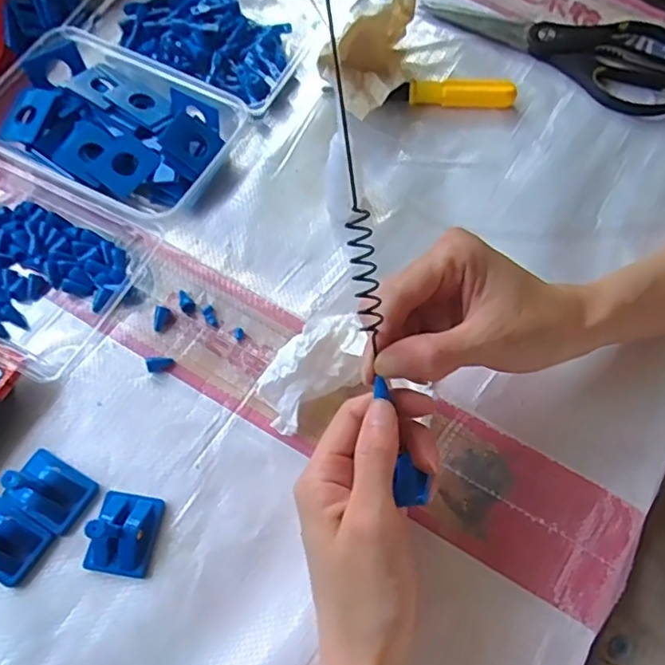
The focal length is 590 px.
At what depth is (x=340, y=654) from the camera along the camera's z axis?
250 mm

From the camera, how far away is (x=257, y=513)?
0.342 metres

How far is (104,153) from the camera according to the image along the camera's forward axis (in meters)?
0.431

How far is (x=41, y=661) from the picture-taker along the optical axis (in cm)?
31.5

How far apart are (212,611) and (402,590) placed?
0.426 feet

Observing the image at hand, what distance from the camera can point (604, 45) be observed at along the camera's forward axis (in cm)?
47.6

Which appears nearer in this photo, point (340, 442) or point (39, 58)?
point (340, 442)

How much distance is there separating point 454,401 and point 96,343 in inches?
9.21

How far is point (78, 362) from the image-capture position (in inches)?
15.35

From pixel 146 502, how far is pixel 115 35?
0.374 meters

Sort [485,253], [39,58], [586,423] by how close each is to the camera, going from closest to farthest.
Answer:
[485,253]
[586,423]
[39,58]

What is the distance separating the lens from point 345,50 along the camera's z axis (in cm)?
44.7

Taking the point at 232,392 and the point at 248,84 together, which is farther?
the point at 248,84

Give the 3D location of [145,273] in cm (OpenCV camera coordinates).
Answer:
(-12.4, -3.8, 41.2)

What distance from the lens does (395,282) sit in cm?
29.1

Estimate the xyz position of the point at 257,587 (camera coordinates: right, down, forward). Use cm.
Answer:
(-4.1, 14.3, 32.4)

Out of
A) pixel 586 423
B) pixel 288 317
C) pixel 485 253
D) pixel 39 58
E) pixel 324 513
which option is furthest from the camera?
pixel 39 58

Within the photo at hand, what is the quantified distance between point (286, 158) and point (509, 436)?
0.258 meters

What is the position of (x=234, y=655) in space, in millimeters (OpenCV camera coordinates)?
(-52, 173, 310)

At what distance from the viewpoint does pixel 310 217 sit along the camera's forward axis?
0.426m

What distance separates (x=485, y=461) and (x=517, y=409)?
0.040 meters

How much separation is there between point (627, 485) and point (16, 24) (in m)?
0.545

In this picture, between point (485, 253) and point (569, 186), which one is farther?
point (569, 186)
